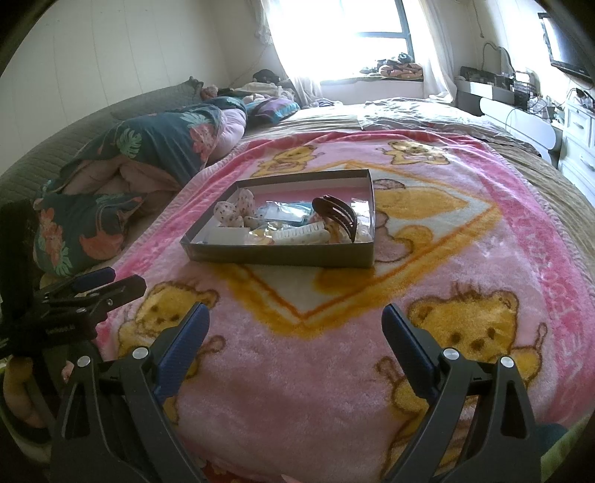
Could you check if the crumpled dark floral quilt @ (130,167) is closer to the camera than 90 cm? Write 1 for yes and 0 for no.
1

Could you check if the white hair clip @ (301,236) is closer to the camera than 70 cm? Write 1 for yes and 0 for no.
1

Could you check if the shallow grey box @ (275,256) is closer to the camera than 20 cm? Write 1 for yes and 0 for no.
0

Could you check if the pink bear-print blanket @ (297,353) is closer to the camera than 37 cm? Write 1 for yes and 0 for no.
1

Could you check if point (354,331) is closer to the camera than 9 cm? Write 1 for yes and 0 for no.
0

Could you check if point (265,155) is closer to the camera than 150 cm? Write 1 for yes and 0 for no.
1

